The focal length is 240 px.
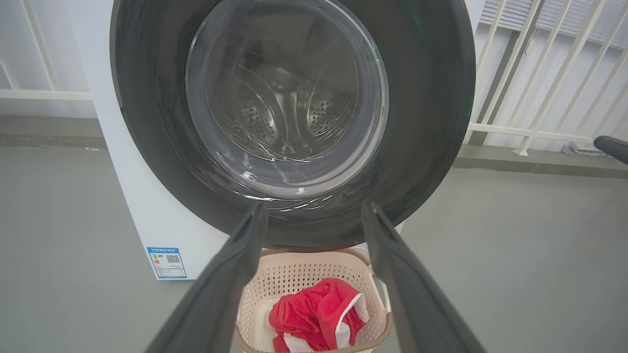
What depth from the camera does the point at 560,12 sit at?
3.424ft

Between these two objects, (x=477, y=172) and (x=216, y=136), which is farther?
(x=477, y=172)

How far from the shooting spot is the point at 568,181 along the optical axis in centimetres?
145.5

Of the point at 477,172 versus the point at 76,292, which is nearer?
the point at 76,292

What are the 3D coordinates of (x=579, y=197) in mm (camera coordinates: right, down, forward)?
(1652, 62, 1410)

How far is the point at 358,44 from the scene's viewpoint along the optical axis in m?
0.37

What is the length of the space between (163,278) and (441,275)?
0.78 metres

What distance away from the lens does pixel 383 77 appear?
386 mm

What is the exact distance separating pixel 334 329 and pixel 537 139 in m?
1.76

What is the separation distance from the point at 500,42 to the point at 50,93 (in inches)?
82.19

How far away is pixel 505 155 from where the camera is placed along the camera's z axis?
56.65 inches

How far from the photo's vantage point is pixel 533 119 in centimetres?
135.2

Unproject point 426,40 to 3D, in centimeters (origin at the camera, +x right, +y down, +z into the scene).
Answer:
(15.6, -20.6, 32.8)

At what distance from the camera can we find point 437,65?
13.34 inches

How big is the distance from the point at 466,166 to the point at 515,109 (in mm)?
411

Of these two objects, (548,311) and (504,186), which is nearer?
(548,311)

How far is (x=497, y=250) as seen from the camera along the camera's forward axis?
91.6cm

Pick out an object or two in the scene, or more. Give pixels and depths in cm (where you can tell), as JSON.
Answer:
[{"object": "white railing", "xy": [582, 38]}, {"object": "clothes", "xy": [314, 316], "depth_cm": 44.8}, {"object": "door", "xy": [294, 122]}]
